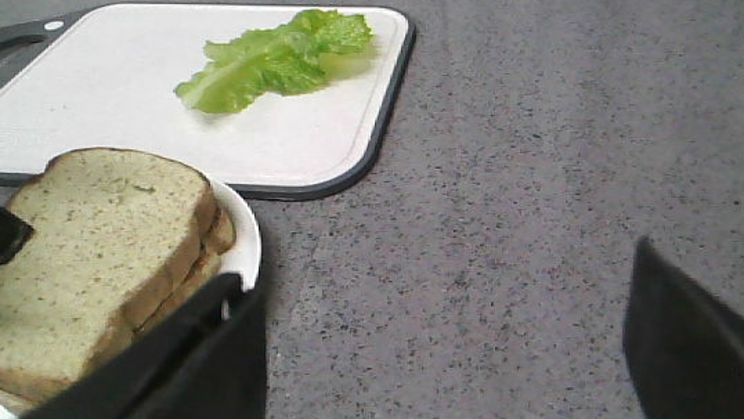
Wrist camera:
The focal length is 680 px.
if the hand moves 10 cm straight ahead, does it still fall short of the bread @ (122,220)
Yes
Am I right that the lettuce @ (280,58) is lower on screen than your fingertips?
No
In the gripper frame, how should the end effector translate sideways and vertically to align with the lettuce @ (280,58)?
11.7 cm left / 6.0 cm down
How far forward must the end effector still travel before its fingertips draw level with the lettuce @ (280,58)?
40.2 cm
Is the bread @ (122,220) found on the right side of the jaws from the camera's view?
No
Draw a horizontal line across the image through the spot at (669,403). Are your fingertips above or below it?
Above
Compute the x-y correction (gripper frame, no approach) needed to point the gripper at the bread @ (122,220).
16.3 cm left / 9.8 cm down
